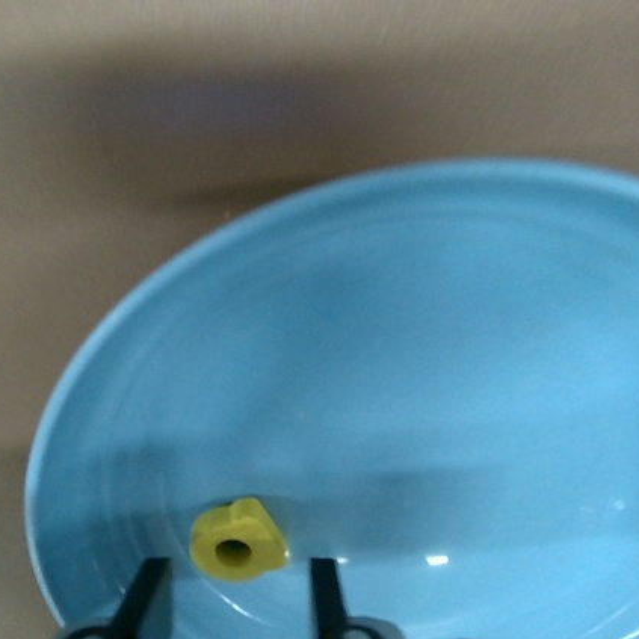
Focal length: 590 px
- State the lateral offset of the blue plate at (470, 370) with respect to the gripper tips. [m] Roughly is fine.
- right 0.06 meters
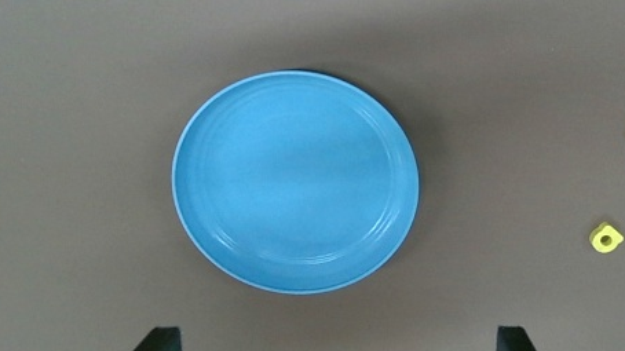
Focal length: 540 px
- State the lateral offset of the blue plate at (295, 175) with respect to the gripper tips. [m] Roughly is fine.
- left 0.06 meters
